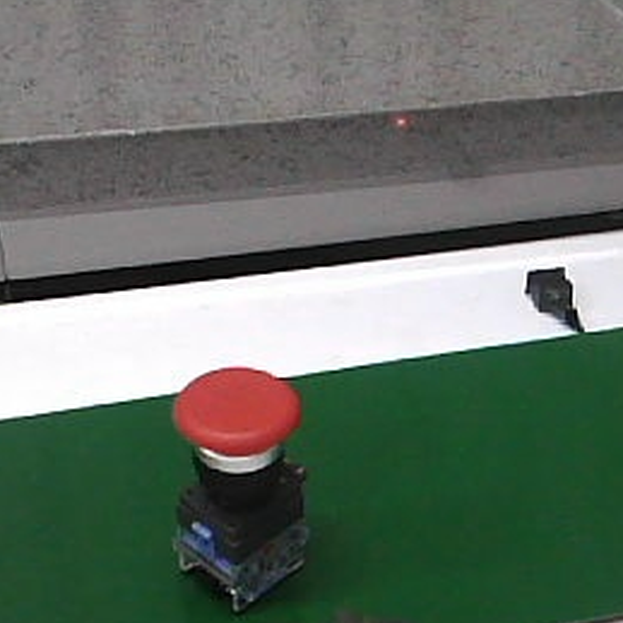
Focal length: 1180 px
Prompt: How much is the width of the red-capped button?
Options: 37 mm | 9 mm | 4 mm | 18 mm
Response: 37 mm

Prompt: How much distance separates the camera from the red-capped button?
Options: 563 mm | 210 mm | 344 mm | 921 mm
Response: 344 mm

